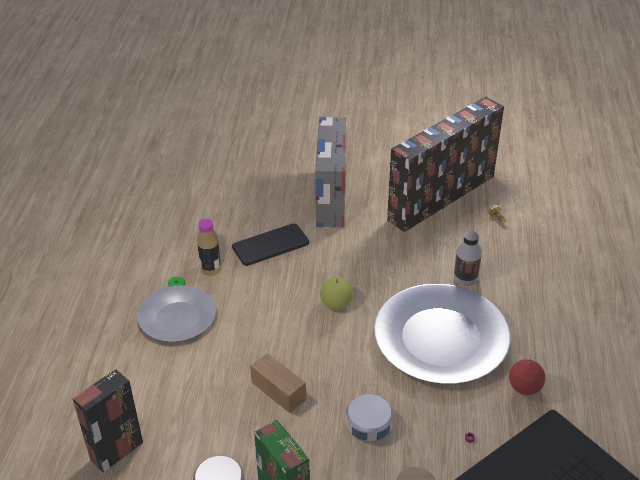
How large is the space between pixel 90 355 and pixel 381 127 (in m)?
0.983

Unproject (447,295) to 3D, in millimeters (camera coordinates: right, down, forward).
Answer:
(262, 114, 1896)

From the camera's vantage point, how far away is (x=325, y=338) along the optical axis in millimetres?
1827

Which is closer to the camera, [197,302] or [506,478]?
[506,478]

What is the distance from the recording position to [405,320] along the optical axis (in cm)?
185.5

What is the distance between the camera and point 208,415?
168.6cm

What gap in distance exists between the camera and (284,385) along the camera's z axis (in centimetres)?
167.4

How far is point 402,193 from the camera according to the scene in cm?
200.3

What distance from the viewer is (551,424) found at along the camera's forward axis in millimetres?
1651

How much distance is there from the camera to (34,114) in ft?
7.973

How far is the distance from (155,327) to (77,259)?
0.950 ft

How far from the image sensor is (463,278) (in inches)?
75.69

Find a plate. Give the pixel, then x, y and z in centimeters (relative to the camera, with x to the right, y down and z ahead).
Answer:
(442, 333), at (24.3, 18.6, 182.9)

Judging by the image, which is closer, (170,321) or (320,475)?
(320,475)

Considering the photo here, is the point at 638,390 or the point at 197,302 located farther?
the point at 197,302

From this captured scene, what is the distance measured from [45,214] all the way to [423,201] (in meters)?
0.866

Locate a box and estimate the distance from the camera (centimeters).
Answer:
(443, 163), 202.9 centimeters

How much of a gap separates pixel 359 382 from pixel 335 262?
33.6cm

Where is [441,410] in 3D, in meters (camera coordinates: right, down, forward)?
(0.223, 0.313, 1.691)
